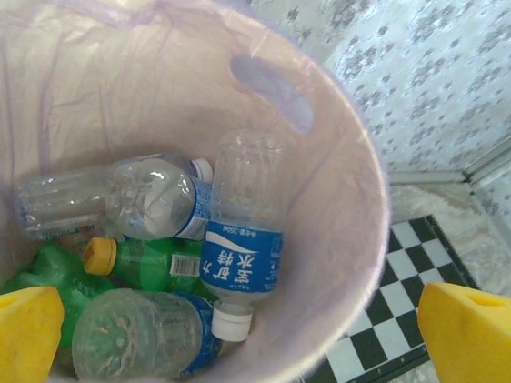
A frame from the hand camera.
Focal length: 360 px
Aligning the TCP with the black-and-white chessboard at (x=381, y=347) requires a shift to the right.
In the pointing direction, the distance still to close between the jaws and the green plastic bottle at (x=54, y=267) is 147 millimetres.
Horizontally, the tall cream-white round bin at (x=64, y=75) is offset from the gripper to the left.
Measured from the fingertips, the blue label at (x=242, y=257) is 168 millimetres away.
The left-right offset of the green plastic bottle at (x=54, y=267) with respect to the end effector is 143 millimetres to the left.
